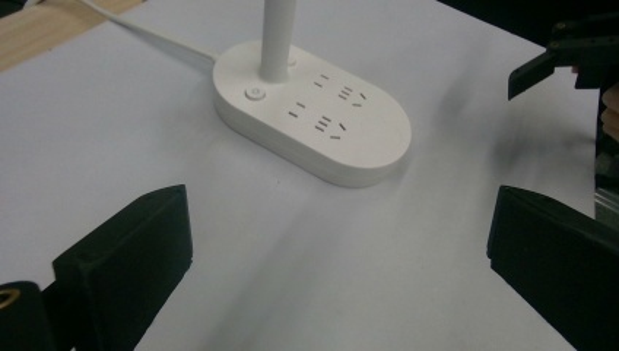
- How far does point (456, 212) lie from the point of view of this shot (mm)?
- Approx. 268 millimeters.
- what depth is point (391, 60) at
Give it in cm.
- Approx. 36.2 centimeters.
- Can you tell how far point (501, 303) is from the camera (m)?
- Approx. 0.233 meters.
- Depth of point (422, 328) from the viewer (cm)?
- Approx. 21.4 centimeters.
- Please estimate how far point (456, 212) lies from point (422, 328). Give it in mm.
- Approx. 102 millimeters.
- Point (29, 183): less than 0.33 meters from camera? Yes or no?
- Yes.
